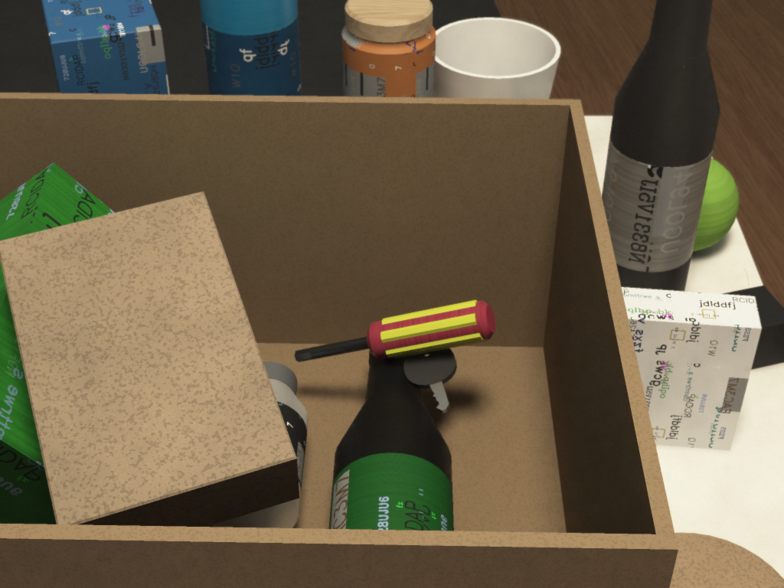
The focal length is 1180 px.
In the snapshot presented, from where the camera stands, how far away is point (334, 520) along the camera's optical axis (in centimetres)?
55.7

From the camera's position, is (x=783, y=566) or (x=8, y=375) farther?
(x=783, y=566)

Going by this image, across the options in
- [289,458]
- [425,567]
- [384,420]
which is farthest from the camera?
[384,420]

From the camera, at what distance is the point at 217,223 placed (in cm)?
66.8

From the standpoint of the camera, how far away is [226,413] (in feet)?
1.497

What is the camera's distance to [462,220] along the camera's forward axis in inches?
26.15

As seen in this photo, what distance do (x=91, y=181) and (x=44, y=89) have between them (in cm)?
36.9

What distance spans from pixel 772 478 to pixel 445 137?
25.6 centimetres

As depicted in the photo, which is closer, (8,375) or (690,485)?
(8,375)

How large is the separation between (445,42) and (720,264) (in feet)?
0.807

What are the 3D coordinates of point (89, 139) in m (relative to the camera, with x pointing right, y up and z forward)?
(-0.162, 0.083, 0.636)

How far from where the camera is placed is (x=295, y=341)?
72.2cm

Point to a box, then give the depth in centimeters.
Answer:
[693,361], 62.0 centimeters

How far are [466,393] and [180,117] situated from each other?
8.89 inches

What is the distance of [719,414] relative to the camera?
2.102 ft

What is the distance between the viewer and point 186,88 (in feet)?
3.231

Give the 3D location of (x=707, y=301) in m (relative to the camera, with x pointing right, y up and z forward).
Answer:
(0.164, -0.004, 0.618)

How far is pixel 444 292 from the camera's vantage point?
696 millimetres
